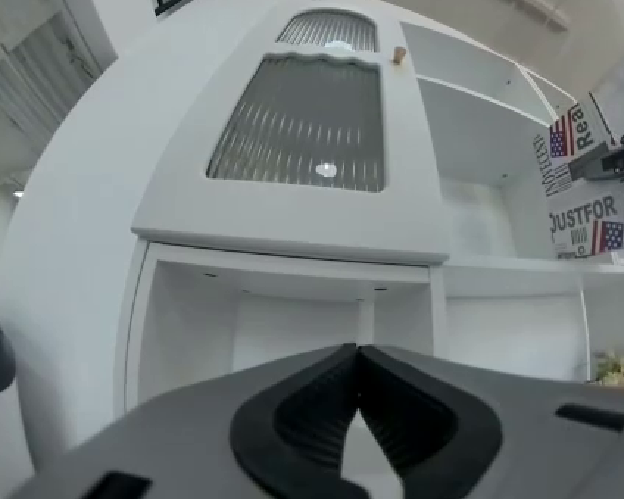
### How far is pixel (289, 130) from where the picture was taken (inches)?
9.3

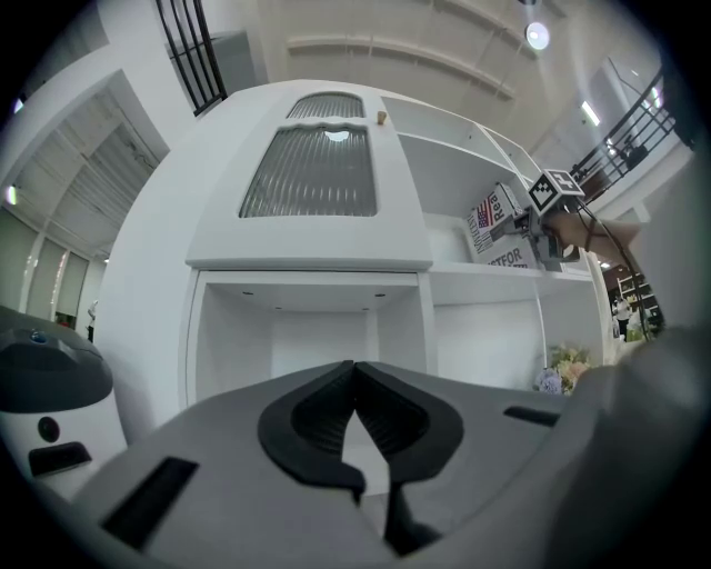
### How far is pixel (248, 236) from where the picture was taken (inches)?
6.8

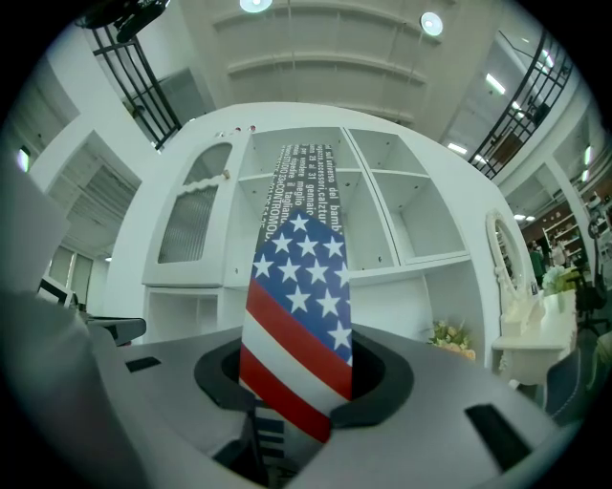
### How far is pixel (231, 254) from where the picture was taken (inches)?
13.6

